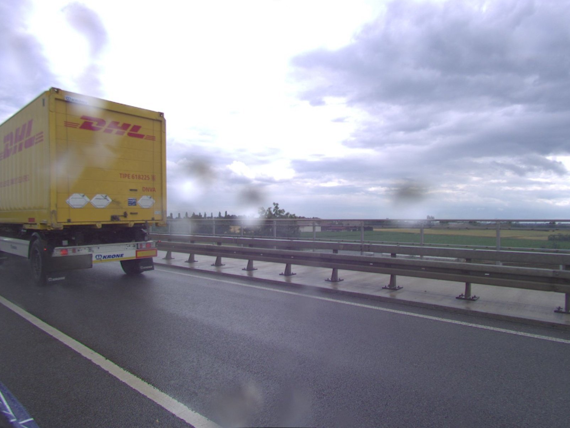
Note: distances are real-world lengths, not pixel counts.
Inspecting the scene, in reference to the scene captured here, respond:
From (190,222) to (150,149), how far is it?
156cm

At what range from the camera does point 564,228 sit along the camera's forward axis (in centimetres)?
778

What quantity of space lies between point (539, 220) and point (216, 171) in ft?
23.9

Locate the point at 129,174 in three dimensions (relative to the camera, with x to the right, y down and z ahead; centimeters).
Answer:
(-267, -65, 605)

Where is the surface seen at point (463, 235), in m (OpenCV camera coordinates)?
(4.50, 0.52, 9.07)

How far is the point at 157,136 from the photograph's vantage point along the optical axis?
256 inches

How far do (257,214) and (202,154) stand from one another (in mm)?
44515

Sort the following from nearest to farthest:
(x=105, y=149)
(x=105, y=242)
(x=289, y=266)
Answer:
(x=105, y=149), (x=105, y=242), (x=289, y=266)

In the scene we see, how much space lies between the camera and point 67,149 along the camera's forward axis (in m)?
6.18

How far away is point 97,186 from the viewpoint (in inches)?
220

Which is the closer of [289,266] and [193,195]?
[193,195]

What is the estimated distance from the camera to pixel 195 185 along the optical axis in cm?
713

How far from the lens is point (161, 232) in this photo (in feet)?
23.0

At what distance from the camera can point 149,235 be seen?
6773mm

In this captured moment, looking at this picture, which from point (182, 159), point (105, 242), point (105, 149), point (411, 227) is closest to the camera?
point (105, 149)

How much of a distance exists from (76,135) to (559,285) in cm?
769

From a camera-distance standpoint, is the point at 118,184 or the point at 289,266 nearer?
the point at 118,184

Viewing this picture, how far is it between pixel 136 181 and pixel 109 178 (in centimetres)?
46

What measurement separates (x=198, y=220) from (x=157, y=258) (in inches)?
43.6

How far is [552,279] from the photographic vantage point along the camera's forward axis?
5170 millimetres

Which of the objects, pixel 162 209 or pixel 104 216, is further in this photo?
pixel 162 209

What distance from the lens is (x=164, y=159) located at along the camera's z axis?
6.60m

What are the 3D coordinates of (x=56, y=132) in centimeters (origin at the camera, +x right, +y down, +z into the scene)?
(-423, -147, 652)
